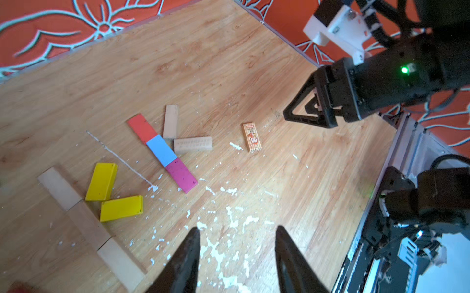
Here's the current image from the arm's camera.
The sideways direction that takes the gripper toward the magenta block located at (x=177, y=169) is left.
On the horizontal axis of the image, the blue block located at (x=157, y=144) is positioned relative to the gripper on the left.
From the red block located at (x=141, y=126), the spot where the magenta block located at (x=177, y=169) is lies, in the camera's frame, 3.2 in right, 3.0 in down and 0.9 in back.
